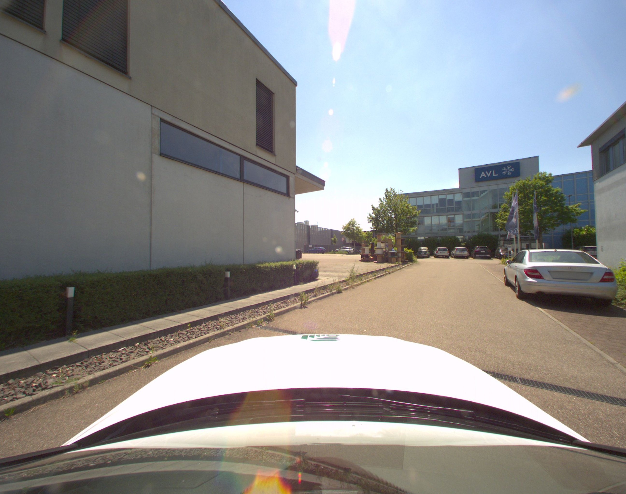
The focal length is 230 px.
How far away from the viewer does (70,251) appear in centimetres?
450

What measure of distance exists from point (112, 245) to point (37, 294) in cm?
190

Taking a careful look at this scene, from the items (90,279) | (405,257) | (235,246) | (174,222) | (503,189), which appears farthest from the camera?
(503,189)

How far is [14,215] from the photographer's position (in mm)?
3945

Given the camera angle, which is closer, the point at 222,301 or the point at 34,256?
the point at 34,256

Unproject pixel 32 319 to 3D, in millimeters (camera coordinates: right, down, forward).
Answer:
(-4017, 1030, 3305)

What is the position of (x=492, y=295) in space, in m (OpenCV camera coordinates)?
(5.45, 1.53, 7.27)

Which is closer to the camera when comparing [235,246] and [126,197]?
[126,197]

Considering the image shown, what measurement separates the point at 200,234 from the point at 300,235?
66.6 meters

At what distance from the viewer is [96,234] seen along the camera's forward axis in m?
4.83

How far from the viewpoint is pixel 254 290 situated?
7.27m

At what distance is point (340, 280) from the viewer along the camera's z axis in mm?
9201

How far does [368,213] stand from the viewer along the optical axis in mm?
37306

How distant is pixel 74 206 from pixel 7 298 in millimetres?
2136

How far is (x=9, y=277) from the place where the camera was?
12.8ft

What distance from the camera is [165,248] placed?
5.98 meters

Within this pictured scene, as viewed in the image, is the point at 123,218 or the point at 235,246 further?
the point at 235,246

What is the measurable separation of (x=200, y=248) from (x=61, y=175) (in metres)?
3.10

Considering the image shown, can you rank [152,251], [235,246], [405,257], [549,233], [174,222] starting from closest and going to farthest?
1. [152,251]
2. [174,222]
3. [235,246]
4. [405,257]
5. [549,233]

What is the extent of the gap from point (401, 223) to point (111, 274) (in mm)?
35309

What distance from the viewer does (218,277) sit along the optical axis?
232 inches

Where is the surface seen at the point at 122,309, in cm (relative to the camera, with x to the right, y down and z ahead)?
(-351, 113, 422)

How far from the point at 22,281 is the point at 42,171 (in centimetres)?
203
